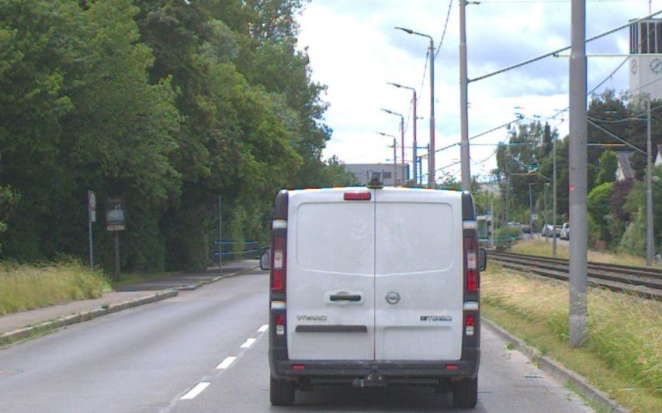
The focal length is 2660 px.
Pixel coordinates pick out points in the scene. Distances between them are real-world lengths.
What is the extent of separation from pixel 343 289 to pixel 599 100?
10430 mm

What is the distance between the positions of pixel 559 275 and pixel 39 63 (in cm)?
4080

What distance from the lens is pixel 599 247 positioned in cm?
3188

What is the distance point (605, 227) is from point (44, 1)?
1974 inches

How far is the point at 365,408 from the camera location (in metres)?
23.2

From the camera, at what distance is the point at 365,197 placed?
22250mm

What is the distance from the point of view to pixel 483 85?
214 ft

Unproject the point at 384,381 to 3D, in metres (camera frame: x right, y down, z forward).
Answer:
(0.45, 1.45, 22.06)

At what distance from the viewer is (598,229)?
31.9 m

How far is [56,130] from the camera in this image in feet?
263

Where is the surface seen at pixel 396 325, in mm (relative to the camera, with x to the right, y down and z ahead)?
(543, 991, 22149)

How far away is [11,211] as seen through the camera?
72606mm

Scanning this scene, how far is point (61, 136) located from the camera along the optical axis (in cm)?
8016

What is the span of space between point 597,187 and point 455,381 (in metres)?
10.1

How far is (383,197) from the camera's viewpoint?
2223 cm

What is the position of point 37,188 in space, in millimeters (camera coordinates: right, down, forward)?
(-8392, -496, 76312)
